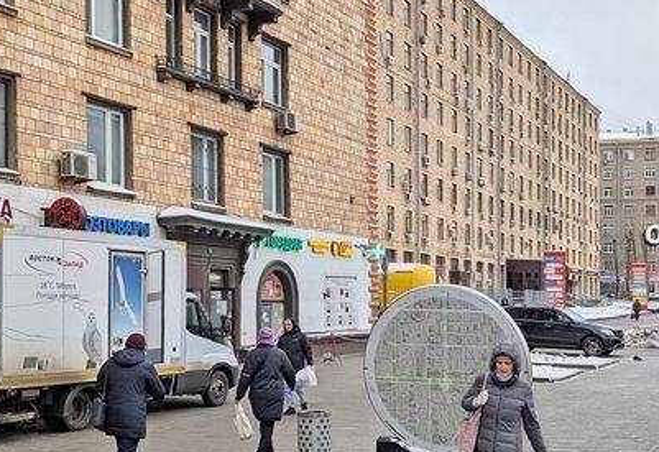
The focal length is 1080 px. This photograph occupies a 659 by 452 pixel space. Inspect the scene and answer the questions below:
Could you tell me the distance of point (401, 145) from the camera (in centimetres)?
5858

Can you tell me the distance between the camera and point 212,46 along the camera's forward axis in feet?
88.3

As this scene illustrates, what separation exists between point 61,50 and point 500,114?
182 ft

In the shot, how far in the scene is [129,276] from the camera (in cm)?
1744

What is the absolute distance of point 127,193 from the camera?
76.4 ft

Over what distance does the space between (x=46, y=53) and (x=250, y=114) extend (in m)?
7.70

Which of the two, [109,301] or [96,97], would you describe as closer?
[109,301]

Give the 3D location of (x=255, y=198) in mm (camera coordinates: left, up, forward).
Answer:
(1886, 725, 28442)

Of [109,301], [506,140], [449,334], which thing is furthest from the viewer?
[506,140]

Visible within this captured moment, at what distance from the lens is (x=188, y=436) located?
15482mm

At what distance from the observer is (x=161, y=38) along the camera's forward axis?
24.8m

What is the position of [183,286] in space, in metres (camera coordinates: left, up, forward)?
(2.49, -1.05, 19.00)

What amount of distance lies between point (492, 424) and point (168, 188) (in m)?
18.1

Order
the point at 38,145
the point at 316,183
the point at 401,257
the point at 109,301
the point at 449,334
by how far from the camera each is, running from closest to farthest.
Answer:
the point at 449,334, the point at 109,301, the point at 38,145, the point at 316,183, the point at 401,257

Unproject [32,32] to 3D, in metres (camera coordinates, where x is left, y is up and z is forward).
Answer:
(5.52, 3.63, 20.98)

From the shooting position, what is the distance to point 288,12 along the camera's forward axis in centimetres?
3013

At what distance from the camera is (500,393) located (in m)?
7.63

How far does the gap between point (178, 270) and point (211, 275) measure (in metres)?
7.45

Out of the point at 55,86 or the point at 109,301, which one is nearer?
the point at 109,301

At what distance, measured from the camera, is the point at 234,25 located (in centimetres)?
2781

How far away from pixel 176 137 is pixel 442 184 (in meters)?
40.3

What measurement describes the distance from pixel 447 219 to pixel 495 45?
635 inches

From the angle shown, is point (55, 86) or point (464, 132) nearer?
point (55, 86)
